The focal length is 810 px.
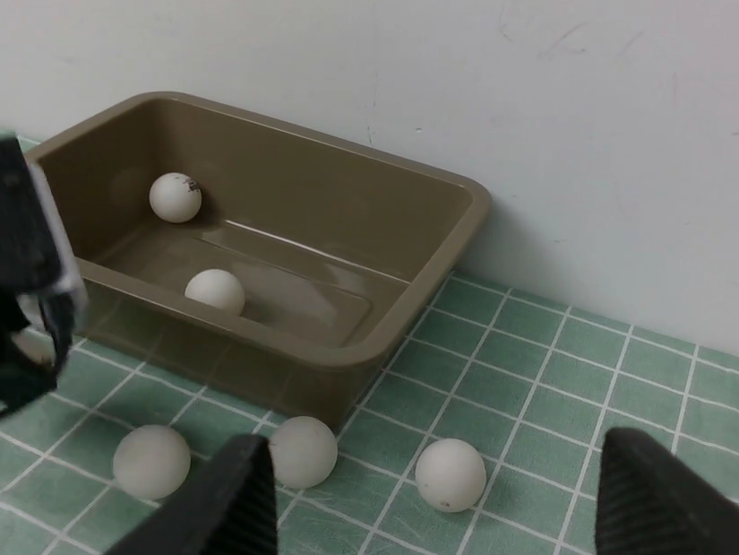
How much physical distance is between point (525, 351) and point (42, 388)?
1.049ft

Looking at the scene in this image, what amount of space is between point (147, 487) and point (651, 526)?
38.9cm

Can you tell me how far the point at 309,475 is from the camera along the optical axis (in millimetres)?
454

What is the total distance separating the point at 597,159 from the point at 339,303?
8.38 inches

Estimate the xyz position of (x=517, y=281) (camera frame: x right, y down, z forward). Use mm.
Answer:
(118, 4, 641)

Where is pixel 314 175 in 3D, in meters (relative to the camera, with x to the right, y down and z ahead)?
(-0.042, -0.079, 0.632)

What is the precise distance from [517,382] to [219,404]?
20.0cm

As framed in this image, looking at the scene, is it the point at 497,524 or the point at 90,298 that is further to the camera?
the point at 90,298

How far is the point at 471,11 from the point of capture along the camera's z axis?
537mm

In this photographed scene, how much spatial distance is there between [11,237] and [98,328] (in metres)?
0.204

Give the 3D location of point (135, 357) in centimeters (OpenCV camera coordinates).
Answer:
(-15.5, 5.3, 54.9)

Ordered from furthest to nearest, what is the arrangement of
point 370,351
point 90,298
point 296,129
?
point 296,129
point 90,298
point 370,351

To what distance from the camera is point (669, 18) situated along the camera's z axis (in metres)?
0.486

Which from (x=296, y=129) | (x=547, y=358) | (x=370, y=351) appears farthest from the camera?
(x=296, y=129)

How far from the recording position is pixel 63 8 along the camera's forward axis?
687mm

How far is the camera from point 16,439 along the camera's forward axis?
1.610 ft

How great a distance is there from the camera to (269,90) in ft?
2.110

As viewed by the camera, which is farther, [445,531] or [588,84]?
[588,84]

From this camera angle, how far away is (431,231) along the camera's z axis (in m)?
0.609

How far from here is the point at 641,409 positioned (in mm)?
540

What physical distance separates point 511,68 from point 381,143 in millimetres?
123

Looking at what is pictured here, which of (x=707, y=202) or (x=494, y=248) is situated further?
(x=494, y=248)

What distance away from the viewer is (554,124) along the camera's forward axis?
55.6 centimetres
